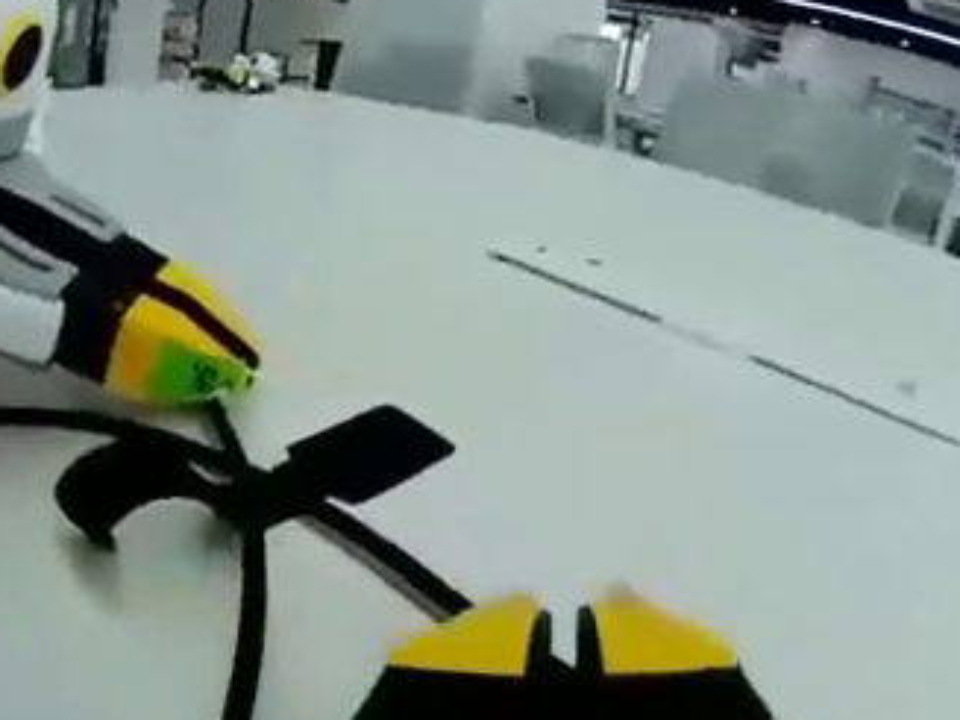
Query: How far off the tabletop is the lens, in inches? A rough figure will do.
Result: 5
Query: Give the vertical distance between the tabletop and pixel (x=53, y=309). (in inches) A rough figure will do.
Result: 2
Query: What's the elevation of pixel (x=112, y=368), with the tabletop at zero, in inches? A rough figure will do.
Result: 1
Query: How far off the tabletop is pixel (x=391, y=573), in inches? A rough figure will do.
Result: 0
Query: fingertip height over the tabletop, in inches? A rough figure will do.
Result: 1
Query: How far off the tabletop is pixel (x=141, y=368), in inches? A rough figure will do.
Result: 1
